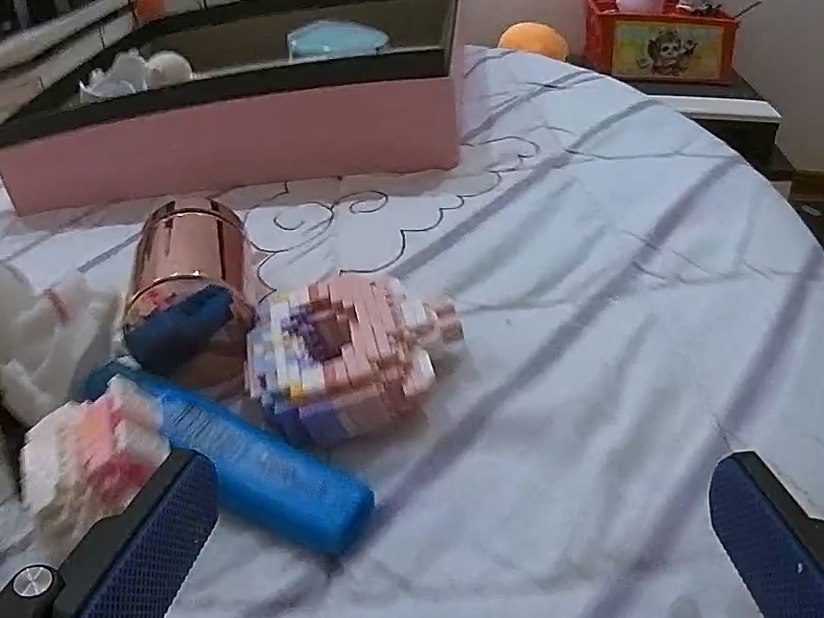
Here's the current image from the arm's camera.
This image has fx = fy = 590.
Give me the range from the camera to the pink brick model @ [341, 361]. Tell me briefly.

Maybe 15.2 cm.

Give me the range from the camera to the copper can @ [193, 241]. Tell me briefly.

Maybe 17.8 cm.

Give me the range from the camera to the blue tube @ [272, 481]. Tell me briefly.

Maybe 13.6 cm.

